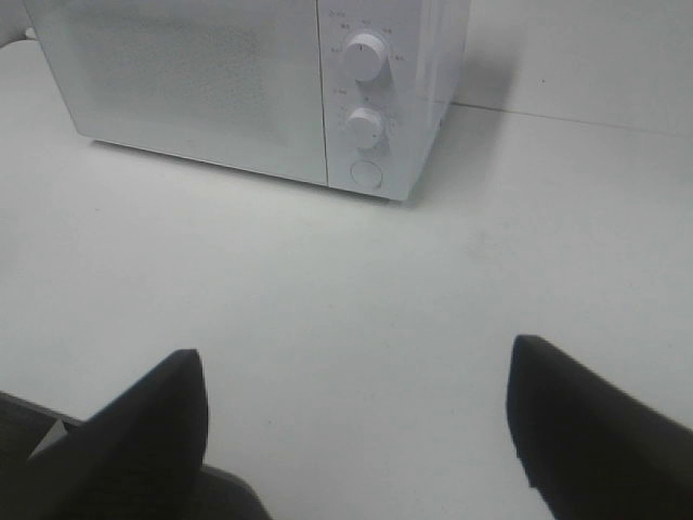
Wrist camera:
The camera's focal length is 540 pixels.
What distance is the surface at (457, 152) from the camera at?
680 millimeters
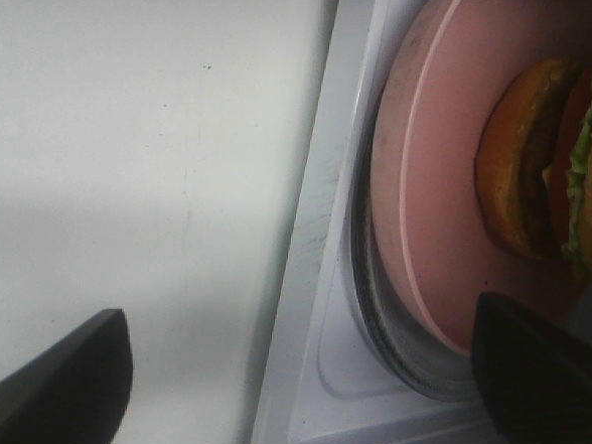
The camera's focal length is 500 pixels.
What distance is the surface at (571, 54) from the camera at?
288 millimeters
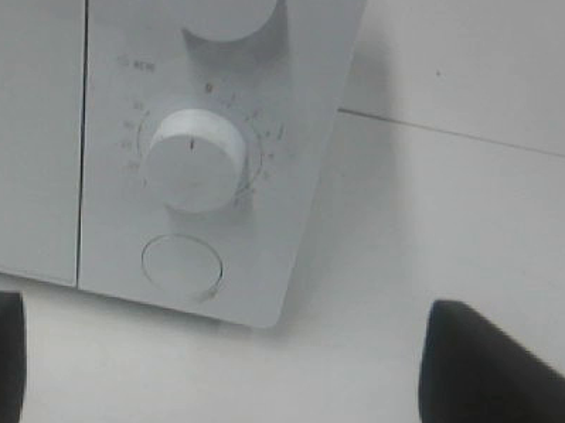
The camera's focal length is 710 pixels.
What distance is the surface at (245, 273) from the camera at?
308 millimeters
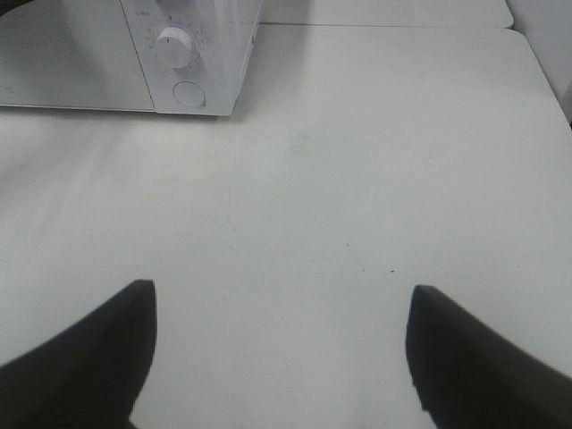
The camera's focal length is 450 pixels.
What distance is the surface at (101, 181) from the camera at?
486 millimeters
